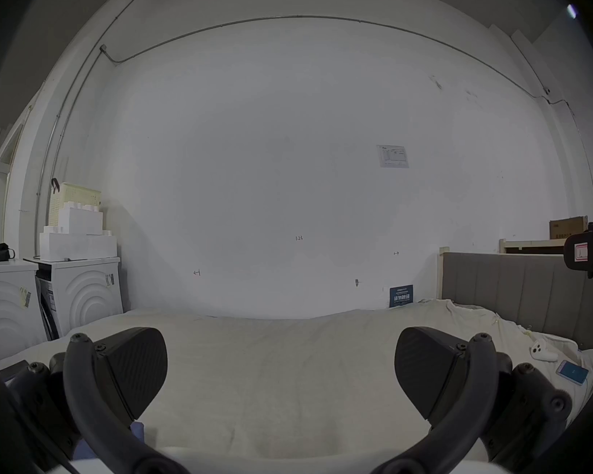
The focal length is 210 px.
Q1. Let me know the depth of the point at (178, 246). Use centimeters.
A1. 118.2 cm

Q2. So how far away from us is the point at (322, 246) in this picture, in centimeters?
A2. 119.7 cm

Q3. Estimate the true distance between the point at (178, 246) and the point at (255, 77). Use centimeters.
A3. 136.4 cm

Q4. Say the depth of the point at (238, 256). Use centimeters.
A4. 118.6 cm

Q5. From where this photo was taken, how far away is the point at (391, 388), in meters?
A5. 0.444 m

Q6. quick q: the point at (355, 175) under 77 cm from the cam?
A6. no

